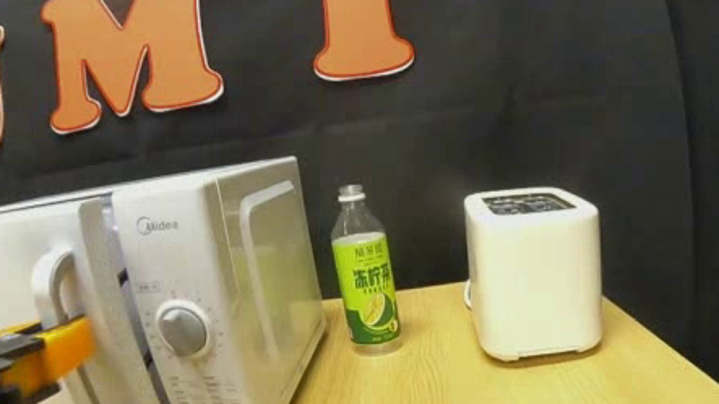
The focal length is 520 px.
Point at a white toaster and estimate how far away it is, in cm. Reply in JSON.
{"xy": [531, 268], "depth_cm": 45.4}
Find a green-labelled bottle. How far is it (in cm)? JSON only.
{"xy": [365, 283], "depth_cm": 55.6}
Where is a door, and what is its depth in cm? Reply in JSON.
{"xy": [7, 268], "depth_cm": 30.2}
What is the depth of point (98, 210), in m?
0.31
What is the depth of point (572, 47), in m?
0.76
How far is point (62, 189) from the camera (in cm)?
80.2
